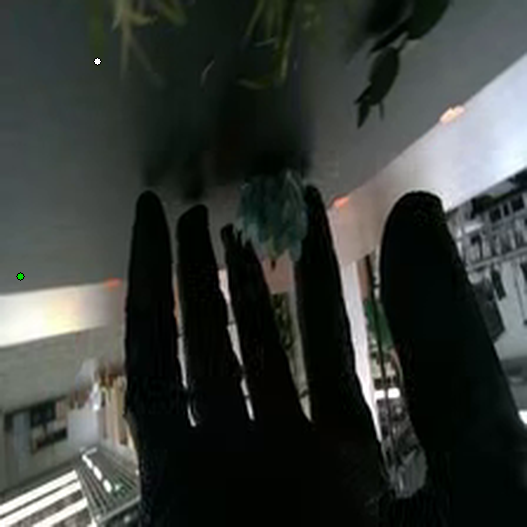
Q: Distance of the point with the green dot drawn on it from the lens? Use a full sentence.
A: The estimated depth of the point with the green dot drawn on it from the camera is 169 mm.
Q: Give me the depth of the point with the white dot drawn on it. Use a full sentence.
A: The camera is separated from the point with the white dot drawn on it by 80 mm.
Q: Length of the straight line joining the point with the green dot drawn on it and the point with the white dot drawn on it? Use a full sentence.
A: A straight line from the point with the green dot drawn on it to the point with the white dot drawn on it would be 145 mm long.
